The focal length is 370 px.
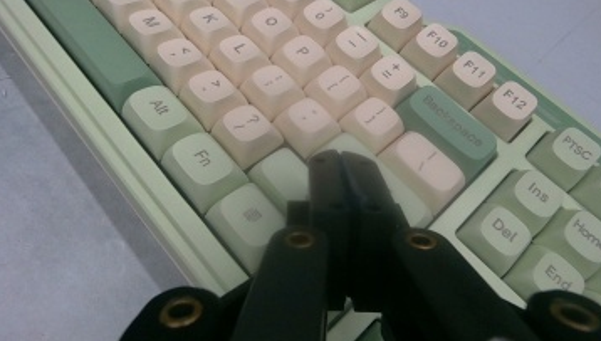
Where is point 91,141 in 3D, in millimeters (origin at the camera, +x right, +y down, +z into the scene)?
(-68, -9, 119)

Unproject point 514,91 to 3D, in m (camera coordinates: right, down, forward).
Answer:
(0.080, -0.030, 0.134)

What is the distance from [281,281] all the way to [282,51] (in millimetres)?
99

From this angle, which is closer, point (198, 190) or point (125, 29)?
point (198, 190)

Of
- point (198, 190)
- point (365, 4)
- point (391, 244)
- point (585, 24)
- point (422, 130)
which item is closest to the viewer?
point (391, 244)

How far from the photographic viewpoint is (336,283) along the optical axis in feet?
0.262

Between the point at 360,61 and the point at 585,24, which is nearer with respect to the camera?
the point at 360,61

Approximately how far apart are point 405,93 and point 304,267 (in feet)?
0.303

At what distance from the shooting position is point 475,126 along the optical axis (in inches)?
5.01

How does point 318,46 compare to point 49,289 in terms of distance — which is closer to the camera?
point 49,289

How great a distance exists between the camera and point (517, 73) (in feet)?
0.507

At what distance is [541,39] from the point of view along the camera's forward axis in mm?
232

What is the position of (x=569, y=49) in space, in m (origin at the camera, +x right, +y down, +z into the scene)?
(0.175, -0.078, 0.231)

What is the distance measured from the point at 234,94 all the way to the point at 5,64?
0.102m

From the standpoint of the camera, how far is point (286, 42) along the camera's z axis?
14.2 centimetres

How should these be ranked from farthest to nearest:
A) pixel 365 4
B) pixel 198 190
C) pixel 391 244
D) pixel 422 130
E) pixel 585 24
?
pixel 585 24 > pixel 365 4 > pixel 422 130 > pixel 198 190 > pixel 391 244

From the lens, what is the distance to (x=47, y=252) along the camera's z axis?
0.115 metres

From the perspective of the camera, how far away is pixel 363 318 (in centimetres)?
8.4

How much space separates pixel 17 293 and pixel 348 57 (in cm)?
13.2

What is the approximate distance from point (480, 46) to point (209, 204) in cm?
13.6

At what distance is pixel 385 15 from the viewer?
150mm

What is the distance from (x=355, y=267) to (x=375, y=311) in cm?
1.1

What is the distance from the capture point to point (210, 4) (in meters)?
0.151
